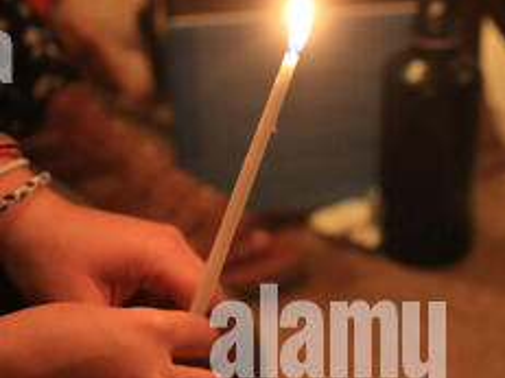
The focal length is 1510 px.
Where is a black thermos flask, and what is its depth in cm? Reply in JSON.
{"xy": [429, 140], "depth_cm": 126.0}
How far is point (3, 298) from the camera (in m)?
0.952
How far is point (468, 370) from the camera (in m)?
1.225
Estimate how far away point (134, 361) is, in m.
0.828
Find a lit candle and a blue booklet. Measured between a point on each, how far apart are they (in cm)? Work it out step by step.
Lit candle: pixel (256, 149), depth ≈ 77.5 cm
Blue booklet: pixel (309, 110), depth ≈ 135.2 cm
Offset in the image plane ≈ 12.0 cm
Depth offset = 135.2 - 77.5 = 57.7 cm
Total distance = sqrt(offset in the image plane^2 + depth offset^2) = sqrt(12.0^2 + 57.7^2) = 58.9 cm
